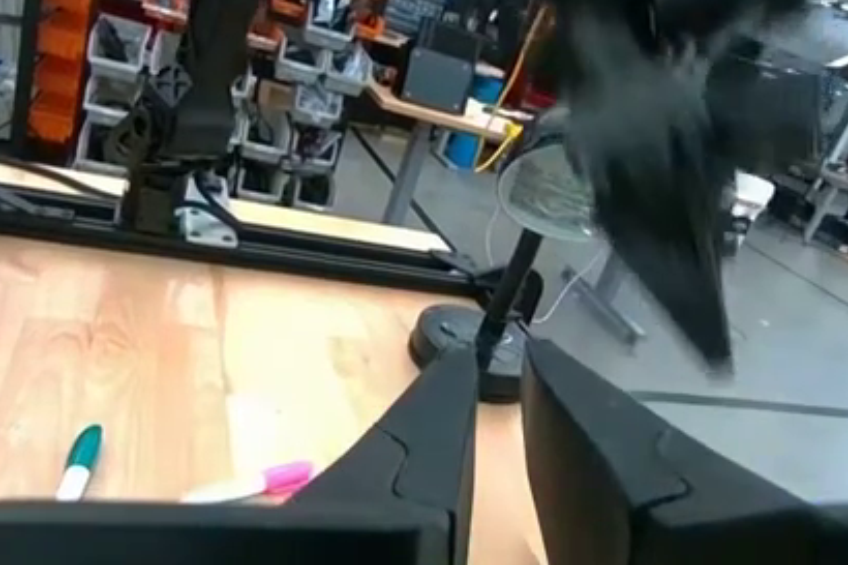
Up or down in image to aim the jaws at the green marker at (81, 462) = down
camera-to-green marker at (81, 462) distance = 38 centimetres
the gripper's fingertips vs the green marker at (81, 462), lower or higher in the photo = higher
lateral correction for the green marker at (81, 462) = 21 centimetres to the left
